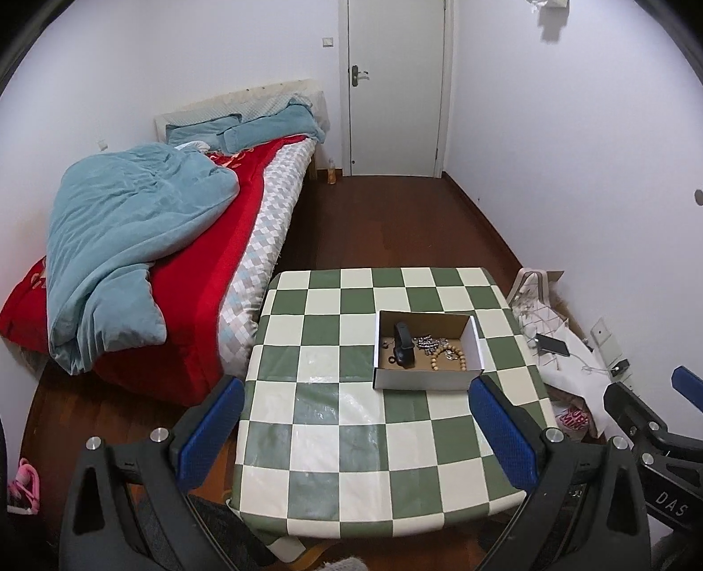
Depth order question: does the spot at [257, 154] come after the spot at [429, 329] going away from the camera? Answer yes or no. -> yes
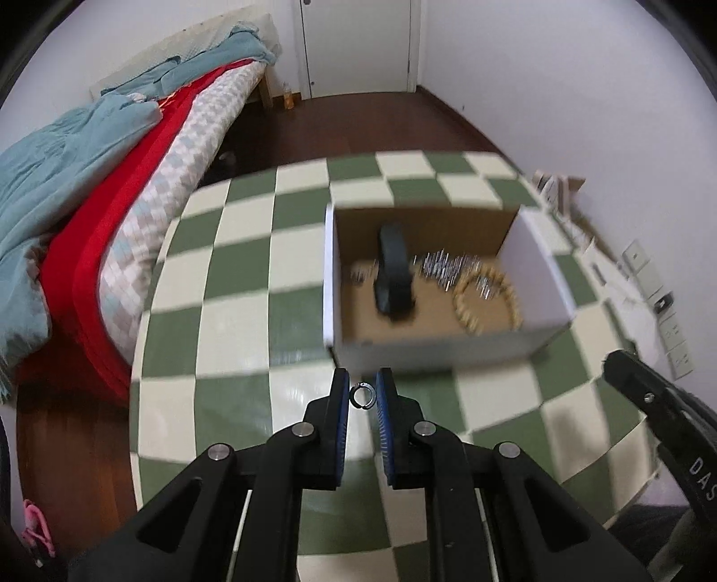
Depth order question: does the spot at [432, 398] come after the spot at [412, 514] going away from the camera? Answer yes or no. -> yes
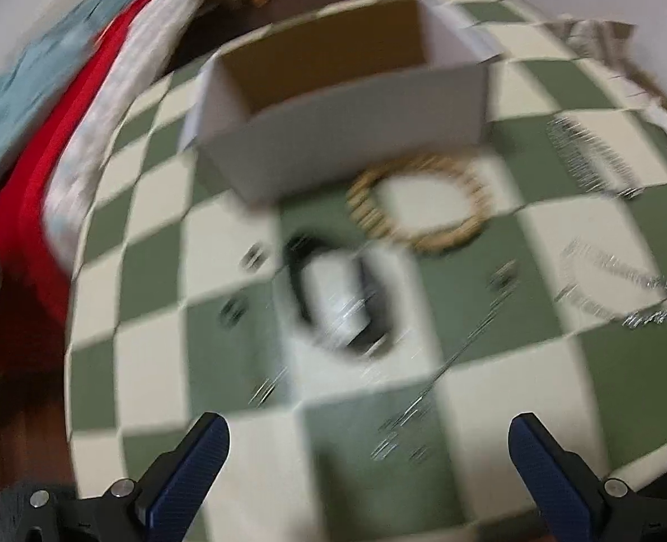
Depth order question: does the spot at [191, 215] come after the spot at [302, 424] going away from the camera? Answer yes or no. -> yes
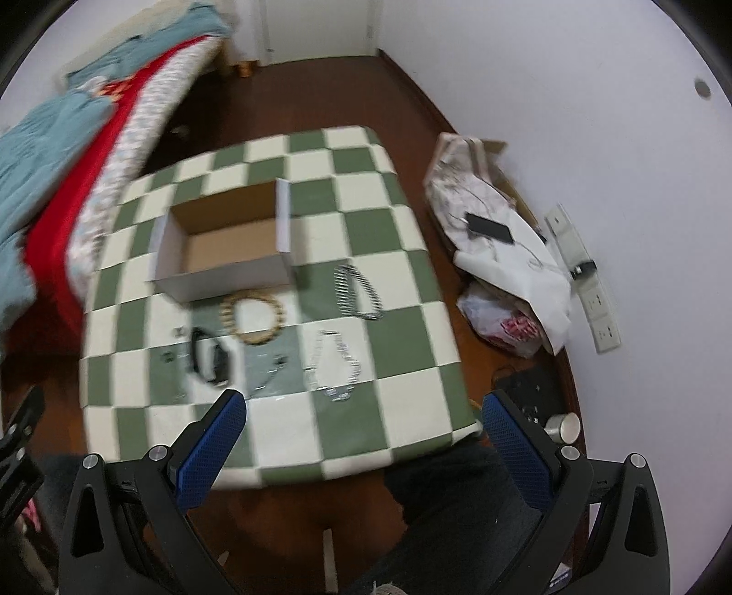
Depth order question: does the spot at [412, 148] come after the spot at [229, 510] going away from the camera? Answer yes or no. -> yes
